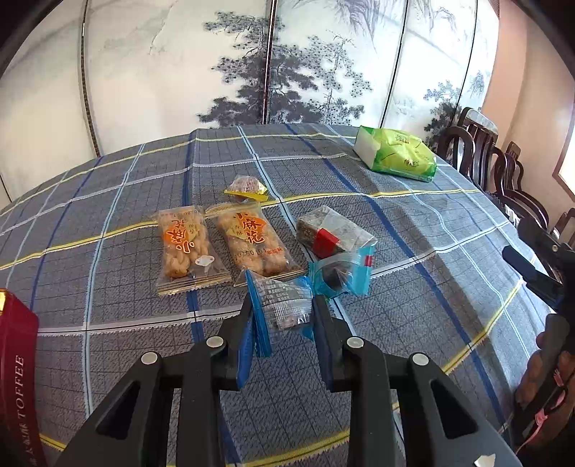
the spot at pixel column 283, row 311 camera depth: 4.3 in.
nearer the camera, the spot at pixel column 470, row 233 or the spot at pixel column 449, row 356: The spot at pixel column 449, row 356.
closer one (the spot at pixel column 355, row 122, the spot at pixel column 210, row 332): The spot at pixel column 210, row 332.
